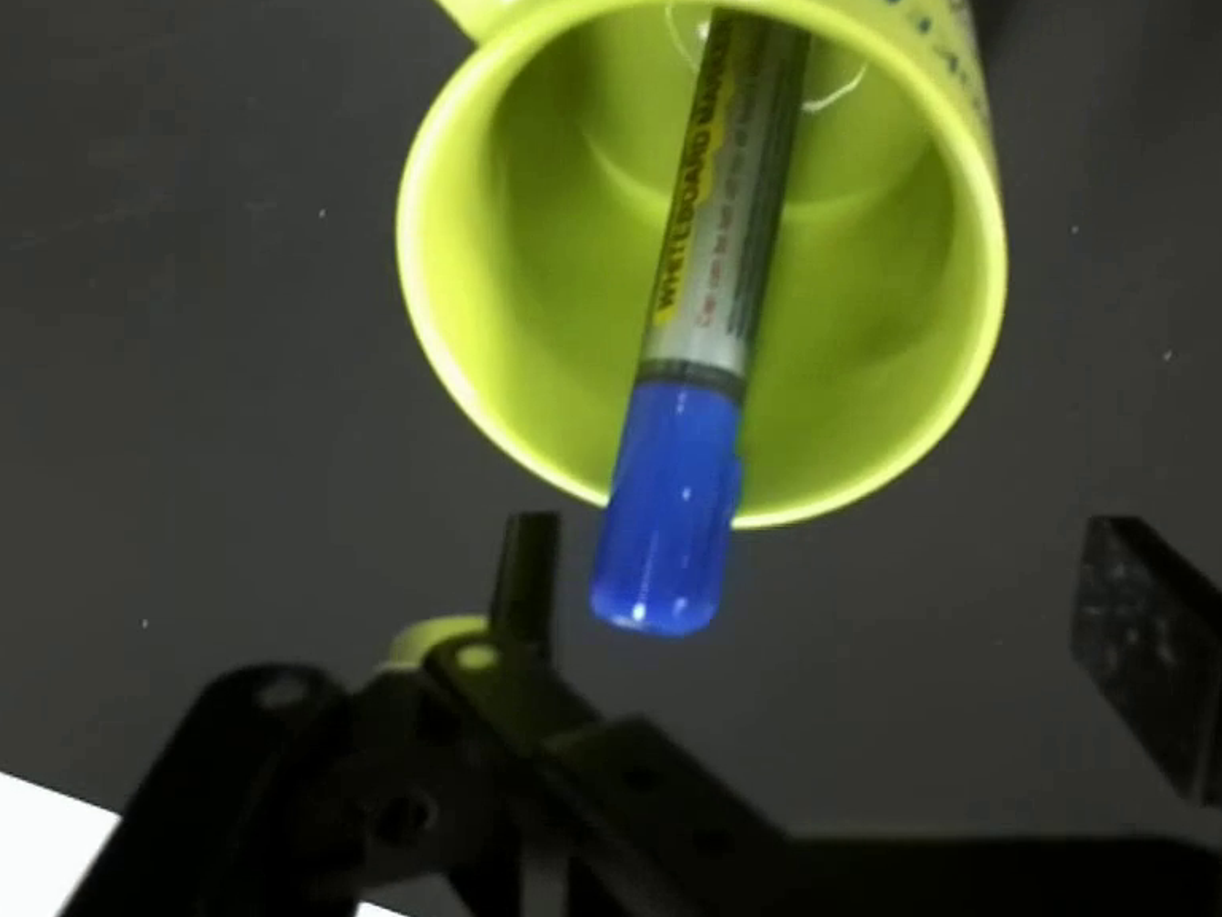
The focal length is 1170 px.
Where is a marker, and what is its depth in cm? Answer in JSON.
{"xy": [686, 333], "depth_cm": 18.3}
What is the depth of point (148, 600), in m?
0.395
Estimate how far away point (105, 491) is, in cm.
36.5
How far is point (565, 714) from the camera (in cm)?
10.7
